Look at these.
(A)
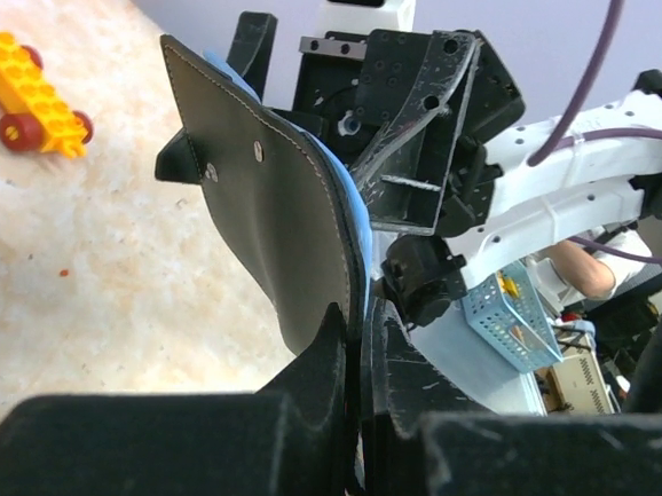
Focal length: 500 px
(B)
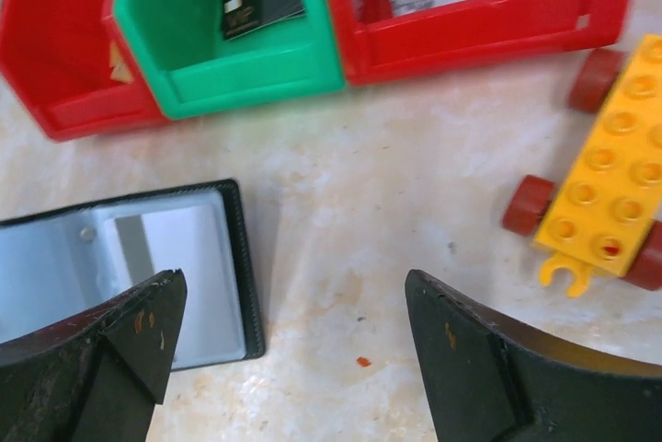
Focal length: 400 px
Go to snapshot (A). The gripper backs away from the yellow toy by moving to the right.
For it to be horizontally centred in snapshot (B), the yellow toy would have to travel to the left.
